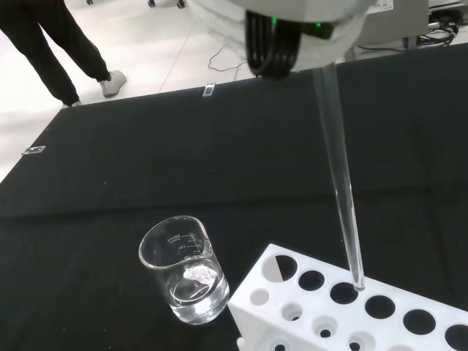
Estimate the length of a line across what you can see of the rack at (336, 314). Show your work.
Actual span ≈ 15.0 cm
Edges: (231, 297), (425, 297)
Span in pixels = 425 - 231 = 194 px
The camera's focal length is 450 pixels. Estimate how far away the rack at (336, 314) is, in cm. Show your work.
Depth = focal length * actual span / span in pixels = 450 * 15.0 / 194 = 34.8 cm
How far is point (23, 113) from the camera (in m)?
2.93
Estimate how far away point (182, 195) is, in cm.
64.3
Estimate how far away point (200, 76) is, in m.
2.71
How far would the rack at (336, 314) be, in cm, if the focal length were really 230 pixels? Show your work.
Depth = focal length * actual span / span in pixels = 230 * 15.0 / 194 = 17.8 cm
